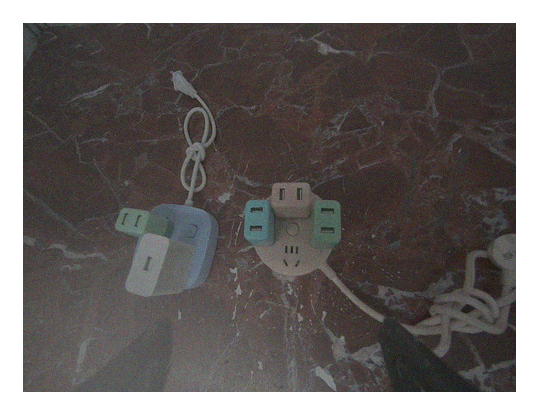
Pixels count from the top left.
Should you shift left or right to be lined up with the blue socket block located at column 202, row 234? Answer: left
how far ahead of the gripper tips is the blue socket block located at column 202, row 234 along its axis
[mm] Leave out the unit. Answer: 164
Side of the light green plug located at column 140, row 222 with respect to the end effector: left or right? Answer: left
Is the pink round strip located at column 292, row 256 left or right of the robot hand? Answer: right
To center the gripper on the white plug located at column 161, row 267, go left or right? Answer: left
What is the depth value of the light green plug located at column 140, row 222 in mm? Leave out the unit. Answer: 233
